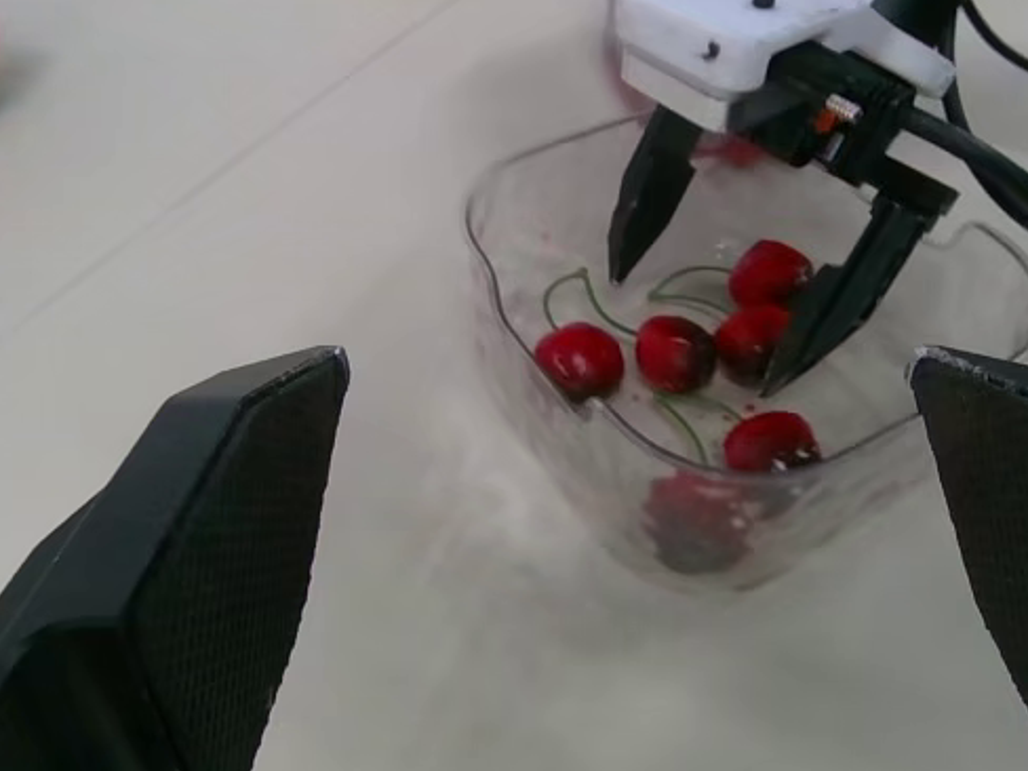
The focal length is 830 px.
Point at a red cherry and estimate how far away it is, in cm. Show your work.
Location: (578, 354)
Edge pixels: (553, 331), (612, 389)
Size in pixels = √((612 − 553)² + (389 − 331)²) = 83 px
True size ≈ 2.9 cm
Depth = focal length × true size ÷ size in pixels = 830 × 2.9 ÷ 83 = 29.0 cm
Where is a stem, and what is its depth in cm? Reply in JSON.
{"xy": [662, 405], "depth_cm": 30.3}
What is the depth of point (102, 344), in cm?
31.3
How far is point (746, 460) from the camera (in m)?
0.271
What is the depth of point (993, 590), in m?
0.084
